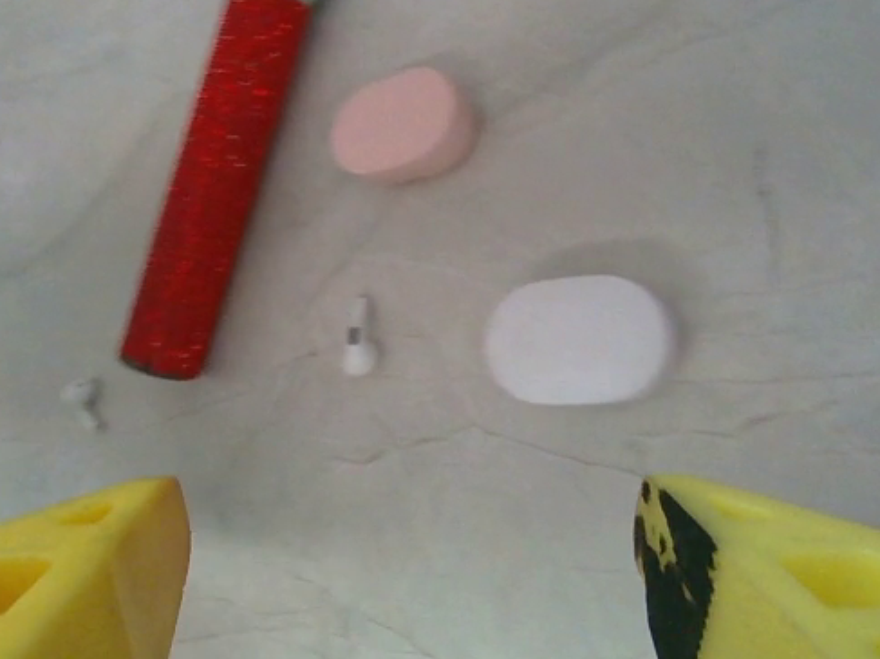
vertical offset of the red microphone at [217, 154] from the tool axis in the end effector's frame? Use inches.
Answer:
down 1.3 inches
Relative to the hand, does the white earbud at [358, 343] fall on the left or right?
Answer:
left
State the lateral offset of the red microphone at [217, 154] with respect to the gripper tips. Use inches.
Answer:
left 3.3 inches
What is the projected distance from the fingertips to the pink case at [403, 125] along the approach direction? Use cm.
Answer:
approx. 20.3 centimeters
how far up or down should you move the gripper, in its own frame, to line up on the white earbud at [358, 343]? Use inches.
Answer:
down 3.5 inches
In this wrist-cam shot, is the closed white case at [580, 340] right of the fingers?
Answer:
yes
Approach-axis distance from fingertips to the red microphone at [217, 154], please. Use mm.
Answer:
approx. 239 millimeters
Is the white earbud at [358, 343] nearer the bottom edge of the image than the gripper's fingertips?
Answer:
no
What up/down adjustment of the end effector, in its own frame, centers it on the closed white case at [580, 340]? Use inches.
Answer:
down 2.0 inches
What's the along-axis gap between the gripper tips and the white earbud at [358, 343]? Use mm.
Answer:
approx. 170 millimeters
